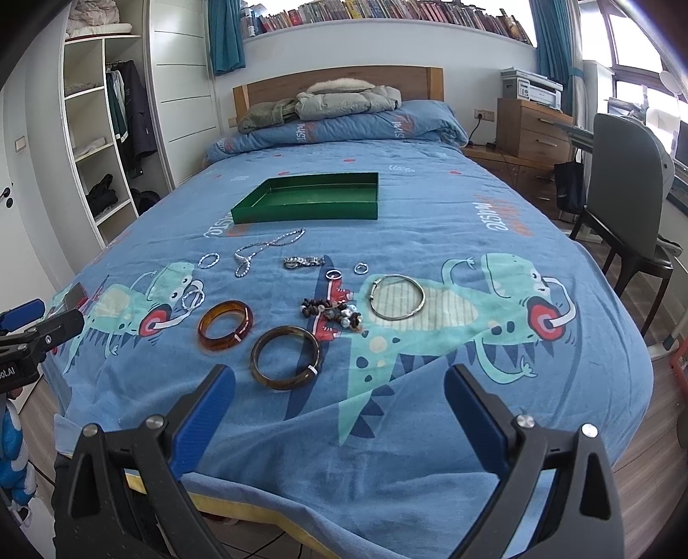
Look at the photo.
Q: How far away from the viewer does the surface at x=525, y=236 sit? Report lengths in mm. Reply in plain English.
A: The camera is separated from the surface at x=525, y=236 by 400 mm.
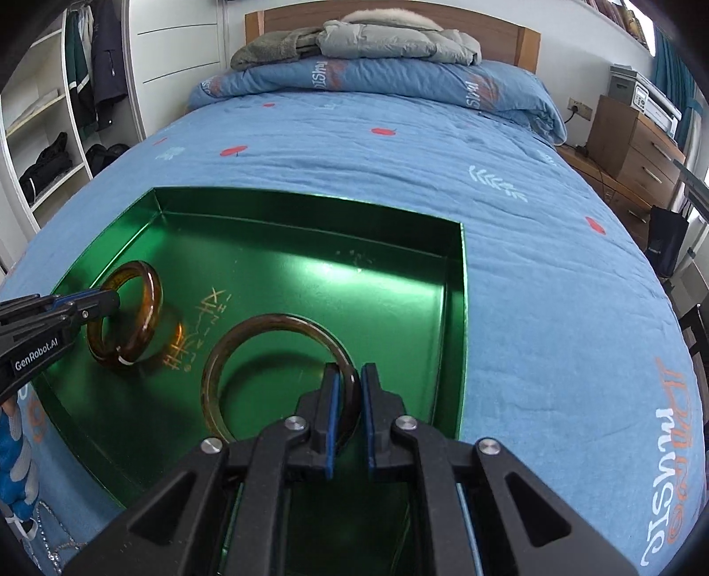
Q: How far away from the viewer does the surface at x=449, y=386 sit? Report lengths in mm. Reply in plain English.
A: The camera is separated from the surface at x=449, y=386 by 113 mm.
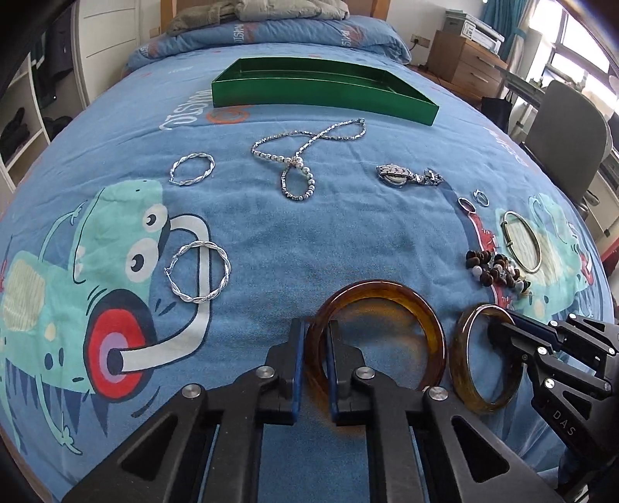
Q: How far away from the viewer does the surface at x=191, y=133 sit? Report lengths in mm. Reply in plain English.
A: The camera is separated from the surface at x=191, y=133 by 194 mm.
